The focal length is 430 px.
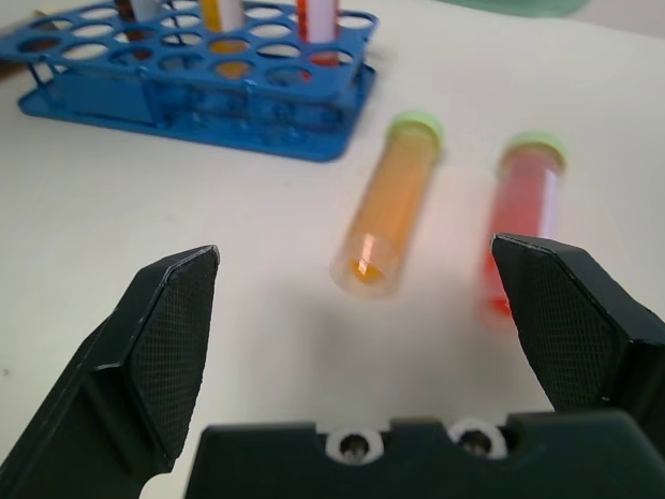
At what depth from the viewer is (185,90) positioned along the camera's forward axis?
0.904 feet

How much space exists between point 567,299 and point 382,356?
11.0cm

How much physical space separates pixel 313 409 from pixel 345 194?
0.125 m

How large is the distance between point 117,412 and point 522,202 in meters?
0.196

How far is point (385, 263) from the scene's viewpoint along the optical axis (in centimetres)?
19.5

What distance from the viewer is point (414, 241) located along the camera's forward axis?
21.8 cm

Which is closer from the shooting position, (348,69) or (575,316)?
(575,316)

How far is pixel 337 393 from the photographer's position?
16.5cm

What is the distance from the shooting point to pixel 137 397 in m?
0.062

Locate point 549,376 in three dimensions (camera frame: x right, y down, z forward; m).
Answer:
(0.041, 0.024, 0.081)

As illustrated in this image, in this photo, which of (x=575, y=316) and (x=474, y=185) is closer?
(x=575, y=316)

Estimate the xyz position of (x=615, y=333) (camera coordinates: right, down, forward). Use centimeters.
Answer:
(4.2, 1.2, 6.3)

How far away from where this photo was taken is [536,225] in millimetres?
195

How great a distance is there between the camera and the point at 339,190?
0.246 metres

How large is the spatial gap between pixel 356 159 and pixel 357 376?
145 millimetres

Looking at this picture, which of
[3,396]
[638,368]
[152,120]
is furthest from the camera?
[152,120]

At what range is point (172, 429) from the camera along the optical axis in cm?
7.1
